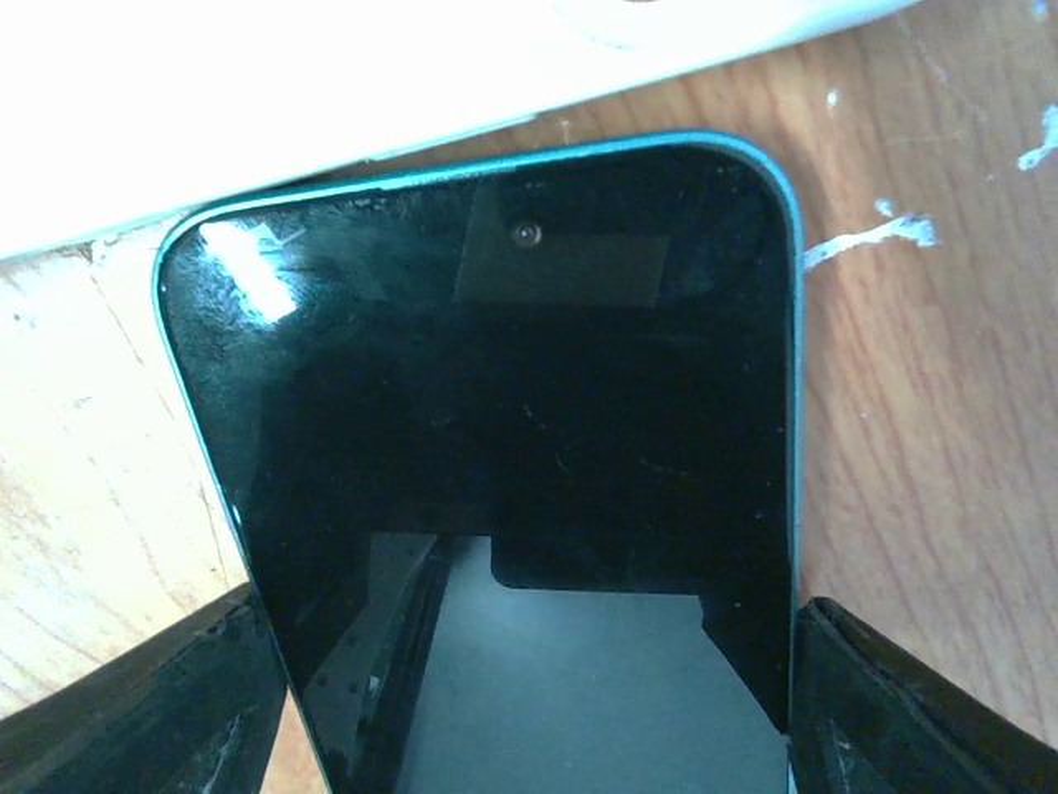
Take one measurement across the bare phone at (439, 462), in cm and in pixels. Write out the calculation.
Actual size ≈ 7.6 cm
Opposite edges: (210, 462), (797, 462)
Size in pixels = 797 − 210 = 587 px
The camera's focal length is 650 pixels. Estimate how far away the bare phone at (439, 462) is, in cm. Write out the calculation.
Depth = focal length × actual size / size in pixels = 650 × 7.6 / 587 = 8.4 cm
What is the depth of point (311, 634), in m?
0.092
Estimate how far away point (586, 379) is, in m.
0.079
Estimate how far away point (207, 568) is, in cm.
9.5
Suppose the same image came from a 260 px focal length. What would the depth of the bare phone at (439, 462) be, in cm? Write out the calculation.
Depth = focal length × actual size / size in pixels = 260 × 7.6 / 587 = 3.4 cm
